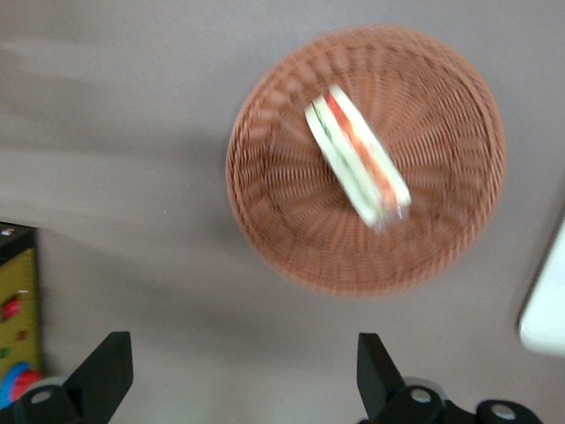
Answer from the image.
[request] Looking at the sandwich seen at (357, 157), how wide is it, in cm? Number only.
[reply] 5.1
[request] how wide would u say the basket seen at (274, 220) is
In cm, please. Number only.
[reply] 29.1
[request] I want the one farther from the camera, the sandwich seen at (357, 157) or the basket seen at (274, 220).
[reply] basket
